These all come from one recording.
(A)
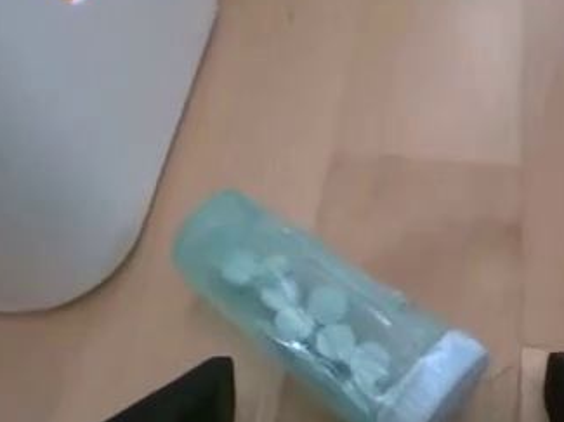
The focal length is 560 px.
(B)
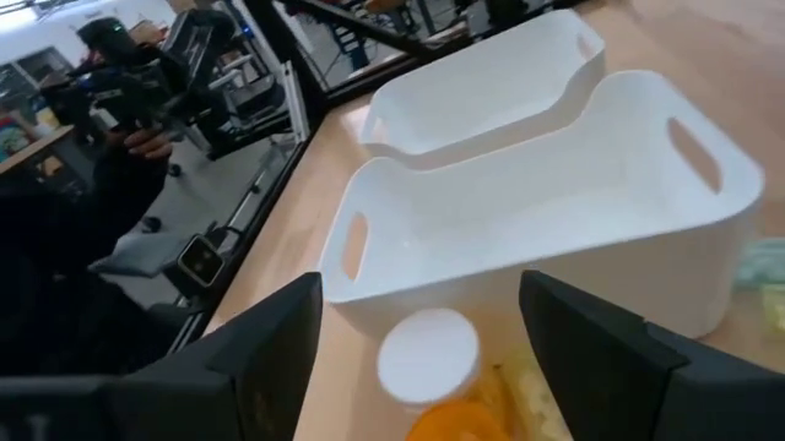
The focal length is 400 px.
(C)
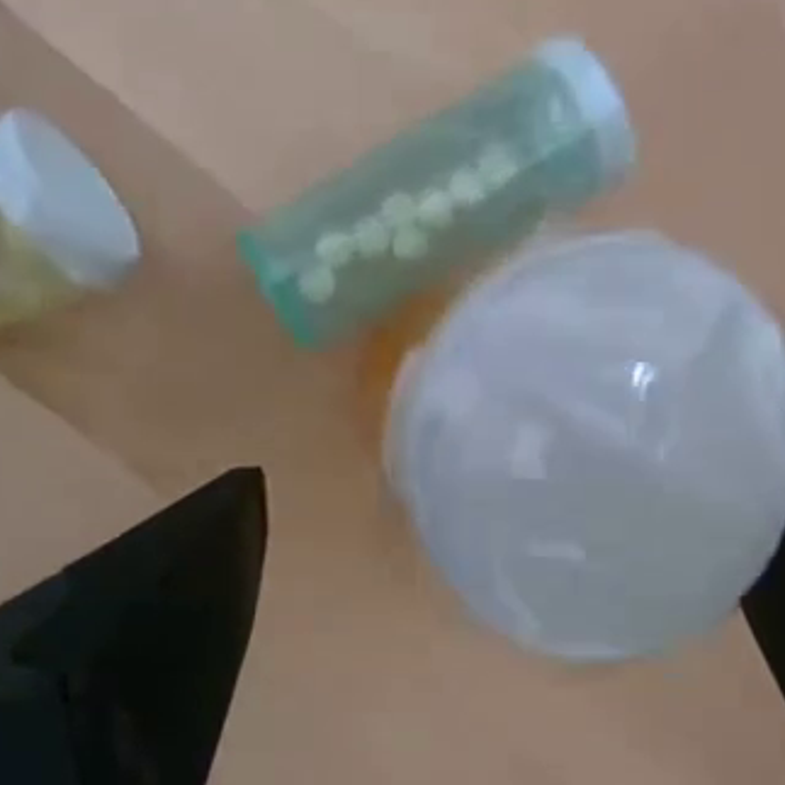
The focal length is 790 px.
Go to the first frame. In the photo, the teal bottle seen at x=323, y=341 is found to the left of the gripper.
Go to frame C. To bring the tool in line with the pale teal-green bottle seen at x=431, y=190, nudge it left.
